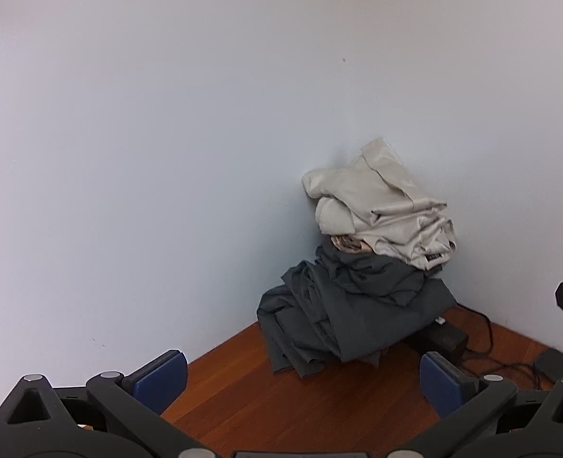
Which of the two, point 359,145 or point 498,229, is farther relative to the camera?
point 359,145

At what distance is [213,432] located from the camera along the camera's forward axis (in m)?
0.547

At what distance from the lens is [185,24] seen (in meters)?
0.502

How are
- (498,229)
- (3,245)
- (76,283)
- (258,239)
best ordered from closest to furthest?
(3,245) → (76,283) → (498,229) → (258,239)

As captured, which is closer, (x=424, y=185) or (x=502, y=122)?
(x=502, y=122)

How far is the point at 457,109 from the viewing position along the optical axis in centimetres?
59.2

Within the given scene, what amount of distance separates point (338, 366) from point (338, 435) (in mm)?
163

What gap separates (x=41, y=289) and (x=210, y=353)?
0.397 m

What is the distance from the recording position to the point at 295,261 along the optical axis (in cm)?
82.4

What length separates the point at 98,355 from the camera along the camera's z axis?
55.4cm

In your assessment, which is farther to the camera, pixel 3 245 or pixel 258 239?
pixel 258 239

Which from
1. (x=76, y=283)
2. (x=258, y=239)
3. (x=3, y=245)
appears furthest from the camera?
(x=258, y=239)

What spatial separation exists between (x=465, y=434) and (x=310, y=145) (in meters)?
0.733

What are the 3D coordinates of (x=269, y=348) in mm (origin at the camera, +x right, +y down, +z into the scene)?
(-25, 236, 684)

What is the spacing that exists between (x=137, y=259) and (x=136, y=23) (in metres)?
0.383

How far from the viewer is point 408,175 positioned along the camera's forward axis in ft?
2.255

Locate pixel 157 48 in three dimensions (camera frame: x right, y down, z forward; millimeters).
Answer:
(-196, -284, 487)

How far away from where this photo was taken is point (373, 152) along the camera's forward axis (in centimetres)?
75.8

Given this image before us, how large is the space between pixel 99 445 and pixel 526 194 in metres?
0.691

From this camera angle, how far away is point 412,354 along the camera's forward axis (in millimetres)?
660

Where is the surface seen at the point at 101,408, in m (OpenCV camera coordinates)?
(-0.047, 0.044, 0.076)

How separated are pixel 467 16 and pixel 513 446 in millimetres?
691

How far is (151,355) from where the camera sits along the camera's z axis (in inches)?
24.89
